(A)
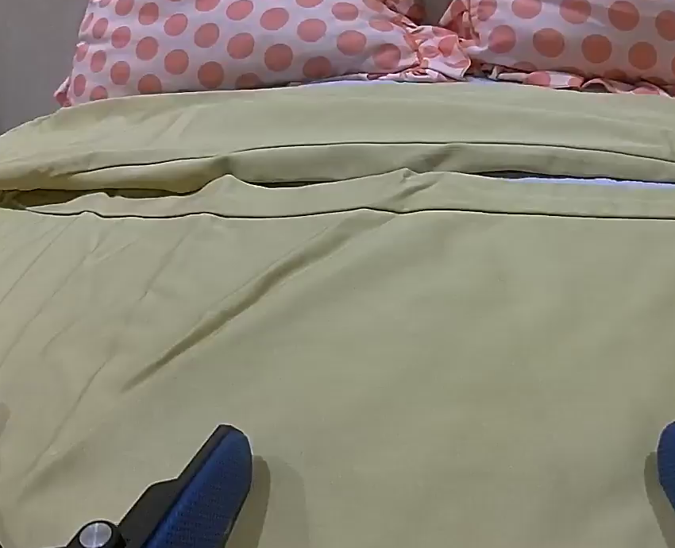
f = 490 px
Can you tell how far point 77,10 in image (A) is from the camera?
Around 65.4 cm
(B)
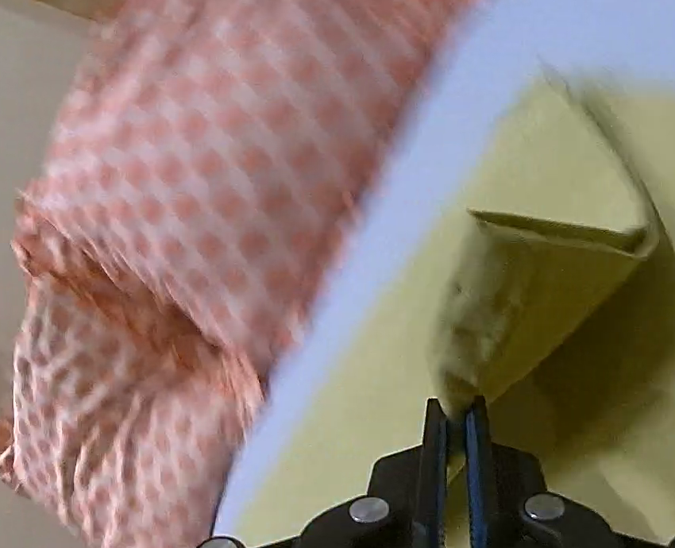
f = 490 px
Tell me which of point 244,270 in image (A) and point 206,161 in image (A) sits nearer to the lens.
Point 244,270 in image (A)
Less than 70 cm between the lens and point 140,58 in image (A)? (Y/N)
Y
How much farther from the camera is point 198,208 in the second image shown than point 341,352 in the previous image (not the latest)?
25.8 cm
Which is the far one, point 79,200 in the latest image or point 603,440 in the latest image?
Point 79,200 in the latest image
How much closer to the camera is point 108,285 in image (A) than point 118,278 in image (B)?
26.9 cm
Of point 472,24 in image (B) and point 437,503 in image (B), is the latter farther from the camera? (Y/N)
N
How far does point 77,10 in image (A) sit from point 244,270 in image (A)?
Around 76.0 cm
